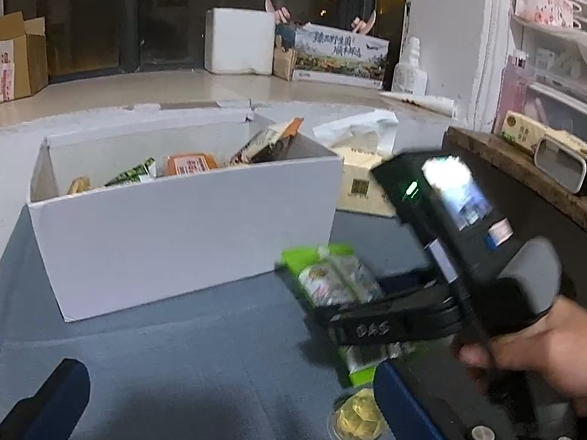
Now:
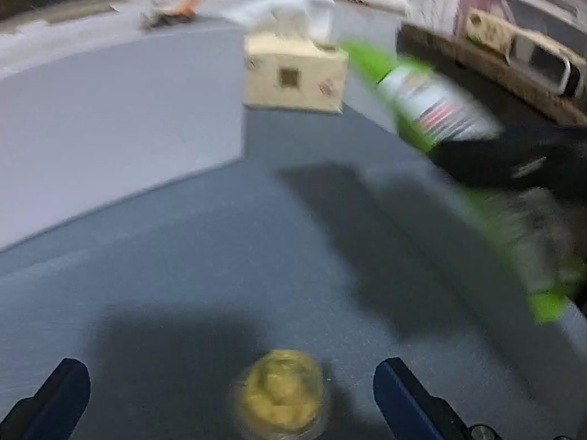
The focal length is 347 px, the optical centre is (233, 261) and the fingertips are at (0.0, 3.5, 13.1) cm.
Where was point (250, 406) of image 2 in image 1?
[340, 426]
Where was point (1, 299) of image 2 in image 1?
[145, 344]
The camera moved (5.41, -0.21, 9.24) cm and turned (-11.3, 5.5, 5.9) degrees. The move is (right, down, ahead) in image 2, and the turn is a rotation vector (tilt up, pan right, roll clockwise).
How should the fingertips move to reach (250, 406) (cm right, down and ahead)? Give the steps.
Match in image 1: (340, 426)
Lens distortion: too large to triangulate
Depth ≈ 14.6 cm
Right of the camera ≈ 0.8 cm
Down from the camera ≈ 6.5 cm
Offset = (right, down, depth) − fingertips = (0.8, 6.5, 14.6) − (0.0, 3.5, 13.1) = (0.8, 3.0, 1.5) cm
Between the fingers? no
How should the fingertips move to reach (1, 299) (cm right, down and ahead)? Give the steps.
Match in image 1: (145, 344)
Lens distortion: too large to triangulate
Depth ≈ 18.5 cm
Right of the camera ≈ -14.8 cm
Down from the camera ≈ 2.4 cm
Offset = (right, down, depth) − fingertips = (-14.8, 2.4, 18.5) − (0.0, 3.5, 13.1) = (-14.8, -1.1, 5.4) cm
Between the fingers? no
